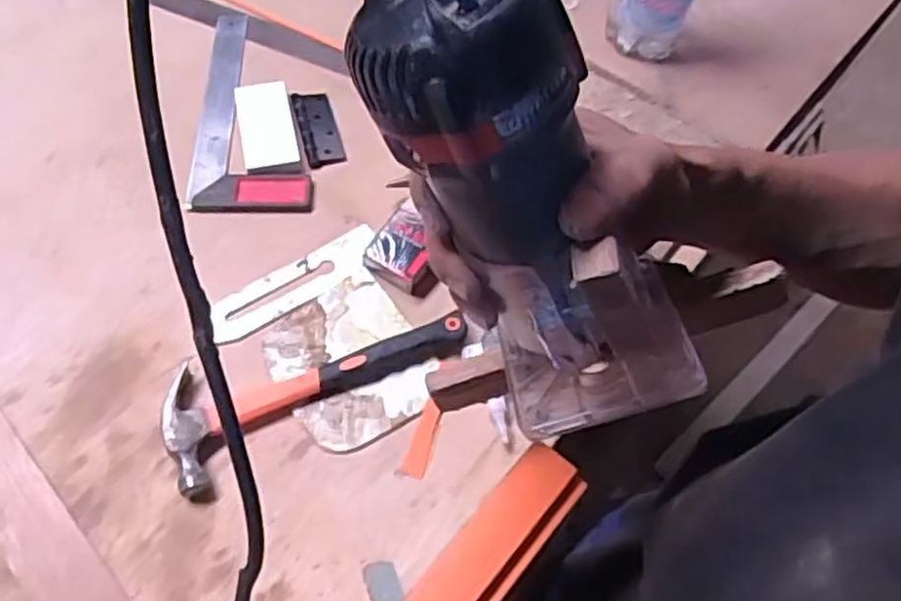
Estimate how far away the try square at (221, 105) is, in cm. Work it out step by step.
Edge pixels: (239, 13), (235, 213)
Actual span ≈ 22.3 cm
Span in pixels = √((239 − 235)² + (213 − 13)²) = 200 px
Focal length ≈ 730 px
Distance from the camera = focal length × actual span ÷ span in pixels = 730 × 22.3 ÷ 200 = 81.4 cm
